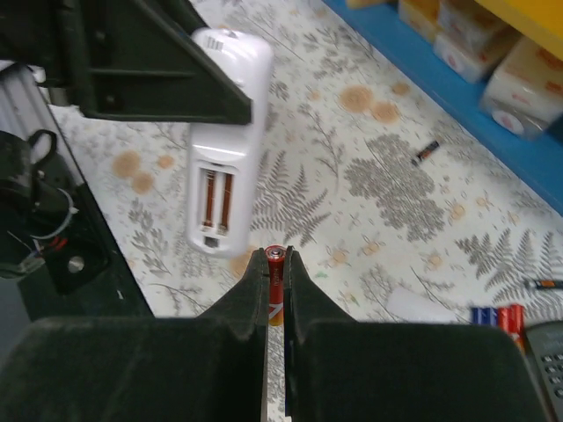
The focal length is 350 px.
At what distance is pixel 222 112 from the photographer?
180 millimetres

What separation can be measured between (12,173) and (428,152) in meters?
0.417

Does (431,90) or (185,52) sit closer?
(185,52)

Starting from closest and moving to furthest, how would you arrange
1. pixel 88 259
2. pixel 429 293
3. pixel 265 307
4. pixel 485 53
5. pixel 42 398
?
pixel 42 398 < pixel 265 307 < pixel 429 293 < pixel 485 53 < pixel 88 259

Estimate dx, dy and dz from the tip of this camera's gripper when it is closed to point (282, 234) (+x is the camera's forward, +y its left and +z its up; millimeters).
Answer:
(227, -2, -2)

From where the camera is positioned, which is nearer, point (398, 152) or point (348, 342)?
point (348, 342)

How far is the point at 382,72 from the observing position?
1.403 feet

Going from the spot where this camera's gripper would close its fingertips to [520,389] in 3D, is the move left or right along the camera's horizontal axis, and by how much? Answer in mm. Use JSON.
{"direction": "right", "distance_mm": 22}

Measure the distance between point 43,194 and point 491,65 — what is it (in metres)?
0.508

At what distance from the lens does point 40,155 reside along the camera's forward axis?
1.531 ft

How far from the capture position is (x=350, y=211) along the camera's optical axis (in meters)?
0.372

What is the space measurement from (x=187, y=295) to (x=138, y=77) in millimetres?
251

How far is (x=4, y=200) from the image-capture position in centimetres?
32.0

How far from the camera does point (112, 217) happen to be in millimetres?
421

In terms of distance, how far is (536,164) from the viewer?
343mm

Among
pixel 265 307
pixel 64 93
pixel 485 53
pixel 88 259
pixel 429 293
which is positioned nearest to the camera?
pixel 265 307

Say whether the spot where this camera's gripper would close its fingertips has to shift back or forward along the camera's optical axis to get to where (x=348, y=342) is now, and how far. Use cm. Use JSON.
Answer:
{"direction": "back", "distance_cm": 11.7}

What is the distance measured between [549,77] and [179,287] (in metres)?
0.416

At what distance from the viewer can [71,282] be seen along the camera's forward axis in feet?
1.306

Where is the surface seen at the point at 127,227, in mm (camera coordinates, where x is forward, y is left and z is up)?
(412, 184, -15)

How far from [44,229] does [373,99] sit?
1.367ft

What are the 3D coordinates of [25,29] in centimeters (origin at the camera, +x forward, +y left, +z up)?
(17.4, 13.0, 9.4)

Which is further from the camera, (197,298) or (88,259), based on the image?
(88,259)

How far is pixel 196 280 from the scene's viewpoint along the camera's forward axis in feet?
1.229

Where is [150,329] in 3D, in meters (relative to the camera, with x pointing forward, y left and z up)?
(0.034, 0.013, -0.011)

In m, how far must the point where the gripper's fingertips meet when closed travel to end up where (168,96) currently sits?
0.104

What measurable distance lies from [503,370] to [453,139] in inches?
15.80
